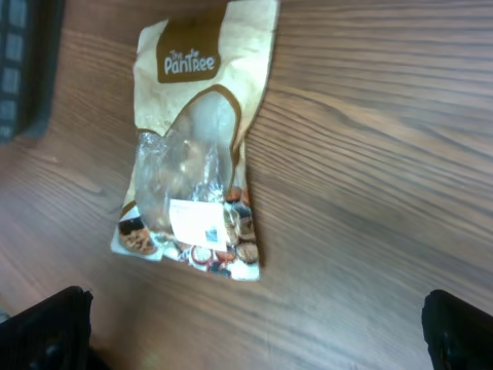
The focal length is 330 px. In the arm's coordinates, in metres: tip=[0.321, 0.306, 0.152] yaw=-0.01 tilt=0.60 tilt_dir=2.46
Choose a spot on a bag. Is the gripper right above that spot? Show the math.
Bag: at (203, 52)
Where the gripper would land: (371, 218)
Error right in the picture ≈ -0.136 m
Error up in the picture ≈ 0.130 m
Picture right, in the arm's axes = (cos(yaw), sin(yaw)) = (cos(-0.01), sin(-0.01)) = (1.000, -0.010)
Picture up, in the arm's axes = (-sin(yaw), cos(yaw)) = (0.010, 1.000)
Move = error right × picture right + error up × picture up = -0.136 × (1.000, -0.010) + 0.130 × (0.010, 1.000) = (-0.135, 0.131) m
Goal = tip + move = (0.321, 0.306) + (-0.135, 0.131) = (0.186, 0.437) m
Length of the move = √((-0.135)² + 0.131²) = 0.188 m
Lined up (within 0.02 m)? 0.188 ≥ 0.02, so no
